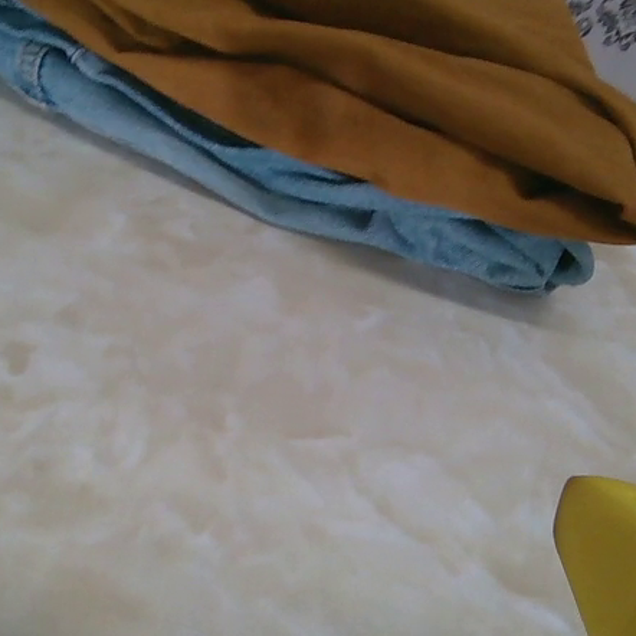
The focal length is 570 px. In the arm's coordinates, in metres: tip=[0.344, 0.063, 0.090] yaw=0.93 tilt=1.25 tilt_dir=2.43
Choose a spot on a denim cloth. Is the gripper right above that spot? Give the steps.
Denim cloth: at (292, 190)
Spot straight below the gripper: (208, 631)
Error right in the image ≈ 0.021 m
Error up in the image ≈ 0.178 m
Image right, in the arm's axes = (cos(yaw), sin(yaw)) = (cos(0.93), sin(0.93)) = (0.598, 0.802)
Image up, in the arm's axes = (-sin(yaw), cos(yaw)) = (-0.802, 0.598)
Move = error right × image right + error up × image up = 0.021 × (0.598, 0.802) + 0.178 × (-0.802, 0.598) = (-0.130, 0.123) m
Target = tip + move = (0.344, 0.063) + (-0.130, 0.123) = (0.214, 0.186) m
Length of the move = √((-0.130)² + 0.123²) = 0.179 m
Lined up (within 0.02 m)? 0.179 ≥ 0.02, so no
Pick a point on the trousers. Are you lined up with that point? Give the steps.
Trousers: at (364, 46)
Spot straight below the gripper: (208, 631)
Error right in the image ≈ 0.030 m
Error up in the image ≈ 0.175 m
Image right, in the arm's axes = (cos(yaw), sin(yaw)) = (cos(0.93), sin(0.93)) = (0.598, 0.802)
Image up, in the arm's axes = (-sin(yaw), cos(yaw)) = (-0.802, 0.598)
Move = error right × image right + error up × image up = 0.030 × (0.598, 0.802) + 0.175 × (-0.802, 0.598) = (-0.122, 0.129) m
Target = tip + move = (0.344, 0.063) + (-0.122, 0.129) = (0.222, 0.192) m
Length of the move = √((-0.122)² + 0.129²) = 0.178 m
Lined up (within 0.02 m)? 0.178 ≥ 0.02, so no
